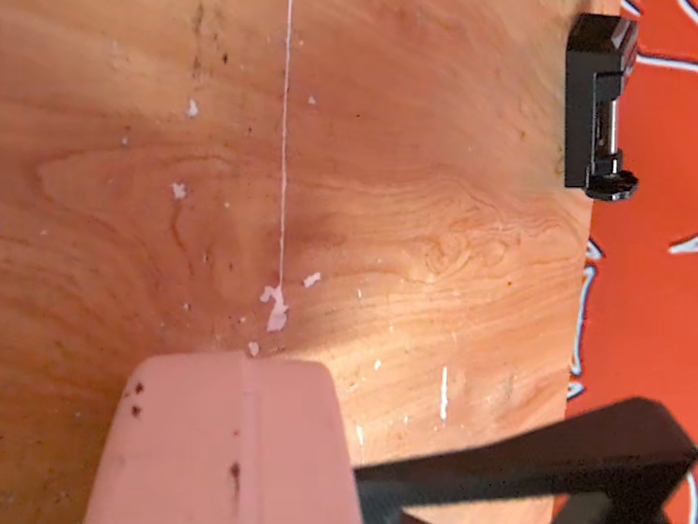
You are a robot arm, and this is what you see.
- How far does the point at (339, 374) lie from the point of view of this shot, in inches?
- 9.3 inches
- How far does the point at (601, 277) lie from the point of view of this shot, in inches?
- 29.9 inches
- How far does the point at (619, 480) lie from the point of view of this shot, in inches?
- 7.1 inches
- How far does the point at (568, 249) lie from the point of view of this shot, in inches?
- 23.6 inches
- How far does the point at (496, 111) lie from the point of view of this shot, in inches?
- 14.4 inches
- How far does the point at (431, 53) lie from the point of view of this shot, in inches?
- 10.8 inches
